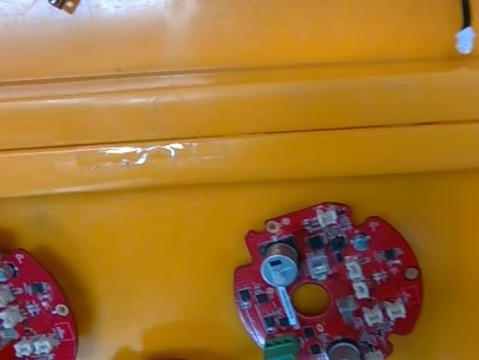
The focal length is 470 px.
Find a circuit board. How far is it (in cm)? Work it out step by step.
Position in the image: (372, 281)
Endpoints: (235, 292), (422, 282)
Span in the image = √((422 − 235)² + (292 − 282)²) = 187 px
Actual span ≈ 9.1 cm
Depth = focal length × actual span / span in the image = 470 × 9.1 / 187 = 22.9 cm
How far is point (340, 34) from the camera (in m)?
0.195
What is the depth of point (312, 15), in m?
0.192
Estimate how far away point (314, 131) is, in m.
0.146
